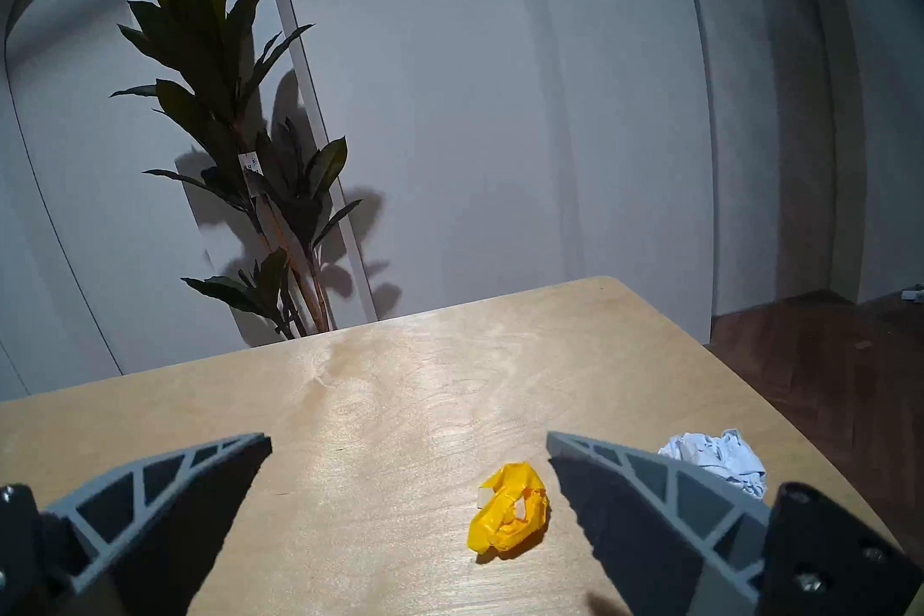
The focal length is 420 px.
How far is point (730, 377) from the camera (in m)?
0.26
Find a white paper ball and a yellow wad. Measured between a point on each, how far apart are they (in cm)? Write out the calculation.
White paper ball: at (718, 457), depth ~ 18.6 cm
Yellow wad: at (509, 509), depth ~ 19.0 cm
Difference in the image plane ~ 10.7 cm
Depth difference = 19.0 - 18.6 = 0.4 cm
Distance = sqrt(difference in the image plane**2 + depth difference**2) = sqrt(10.7**2 + 0.4**2) = 10.7 cm
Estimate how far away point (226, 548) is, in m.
0.23
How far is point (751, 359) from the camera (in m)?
1.35
